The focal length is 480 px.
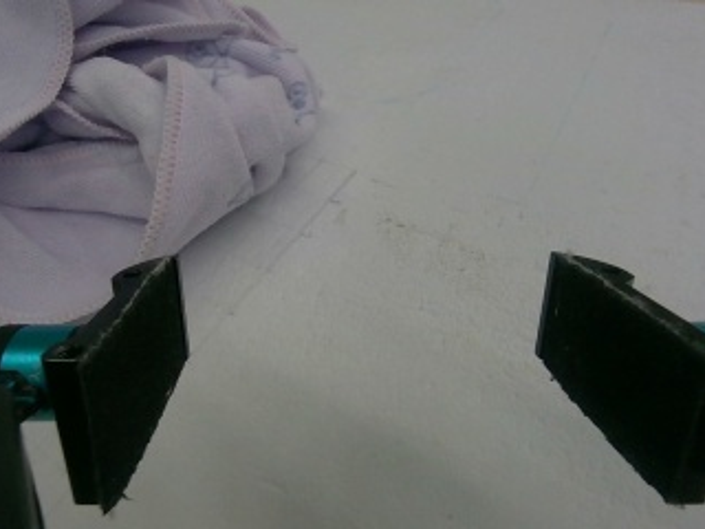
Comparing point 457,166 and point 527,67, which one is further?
point 527,67

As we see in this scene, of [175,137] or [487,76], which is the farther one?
[487,76]

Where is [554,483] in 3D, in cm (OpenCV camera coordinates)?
(5.4, 6.0, 13.4)

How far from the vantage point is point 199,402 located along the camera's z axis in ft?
0.497

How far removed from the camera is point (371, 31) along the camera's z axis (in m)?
0.339

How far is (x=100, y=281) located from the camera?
0.582 ft

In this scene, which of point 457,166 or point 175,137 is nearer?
point 175,137

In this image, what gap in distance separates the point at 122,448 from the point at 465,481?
98 millimetres

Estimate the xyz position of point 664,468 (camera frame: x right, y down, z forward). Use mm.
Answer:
(45, 30, 74)

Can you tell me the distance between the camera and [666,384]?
0.072 m

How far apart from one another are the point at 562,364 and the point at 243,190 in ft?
0.451

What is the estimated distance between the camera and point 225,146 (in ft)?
0.577

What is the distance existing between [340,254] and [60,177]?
11.6 centimetres

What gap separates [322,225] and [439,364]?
0.079 m

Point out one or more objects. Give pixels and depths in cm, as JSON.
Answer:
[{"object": "pink-stitched hem", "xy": [164, 188], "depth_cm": 15.9}]

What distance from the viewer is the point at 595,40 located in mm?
311

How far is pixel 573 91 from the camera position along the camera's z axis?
0.888 feet

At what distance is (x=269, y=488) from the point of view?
0.439 ft
